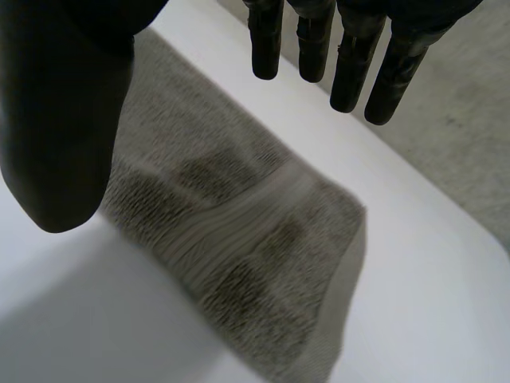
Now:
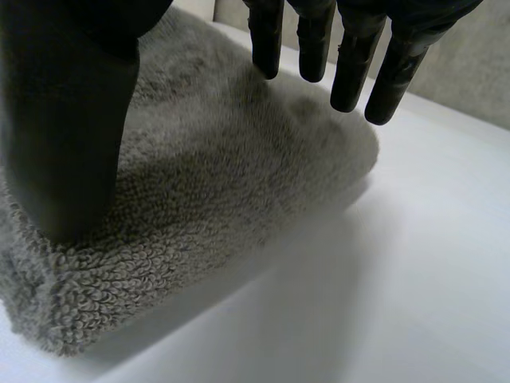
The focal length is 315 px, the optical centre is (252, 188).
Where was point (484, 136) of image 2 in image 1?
[302, 89]
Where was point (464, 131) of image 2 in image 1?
[289, 81]
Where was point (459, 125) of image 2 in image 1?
[288, 76]
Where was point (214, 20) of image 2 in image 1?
out of view
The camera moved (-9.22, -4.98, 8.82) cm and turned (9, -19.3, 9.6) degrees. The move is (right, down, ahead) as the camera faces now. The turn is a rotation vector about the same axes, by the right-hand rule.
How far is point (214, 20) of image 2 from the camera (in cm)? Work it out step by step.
In image 1: out of view, so can't triangulate
Depth by eye ≈ 88.3 cm
